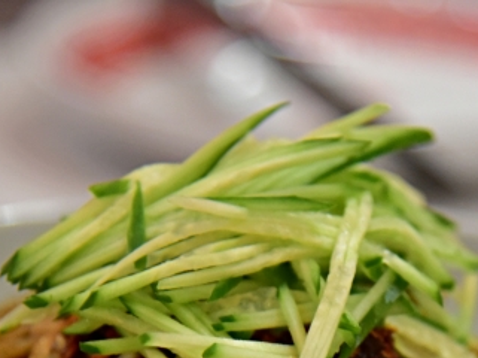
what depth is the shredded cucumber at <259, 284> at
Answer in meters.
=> 0.265
